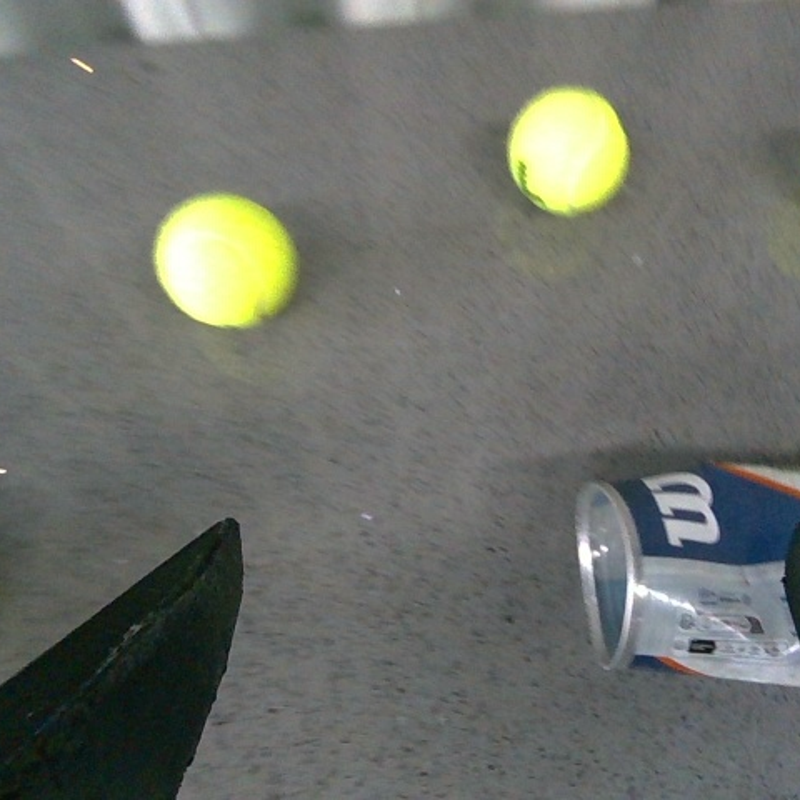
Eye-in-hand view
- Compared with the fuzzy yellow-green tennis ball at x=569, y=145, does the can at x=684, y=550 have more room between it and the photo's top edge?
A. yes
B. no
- A
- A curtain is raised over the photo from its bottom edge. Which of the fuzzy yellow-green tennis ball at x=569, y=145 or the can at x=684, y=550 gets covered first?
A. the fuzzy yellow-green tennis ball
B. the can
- B
